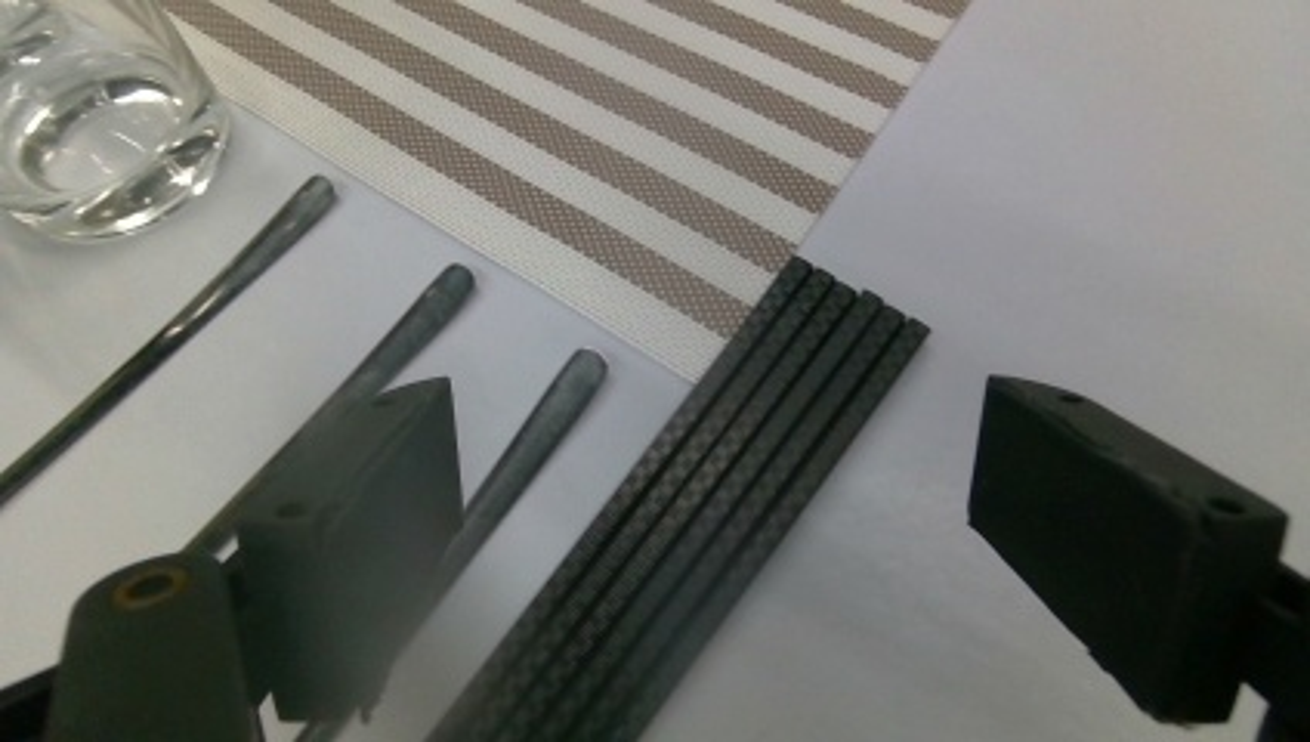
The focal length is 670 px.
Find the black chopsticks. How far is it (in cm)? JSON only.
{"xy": [727, 511], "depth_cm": 14.5}
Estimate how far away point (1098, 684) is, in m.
0.132
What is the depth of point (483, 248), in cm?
17.8
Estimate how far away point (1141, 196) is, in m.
0.180
